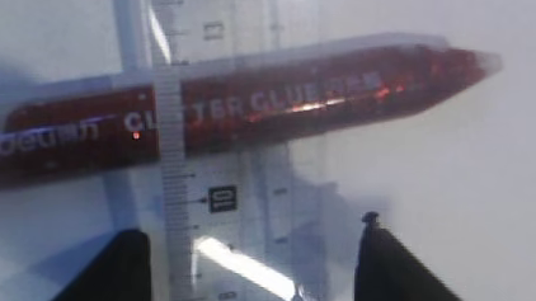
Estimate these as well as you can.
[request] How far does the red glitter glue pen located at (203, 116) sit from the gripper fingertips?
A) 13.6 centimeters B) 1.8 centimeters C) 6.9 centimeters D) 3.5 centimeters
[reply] D)
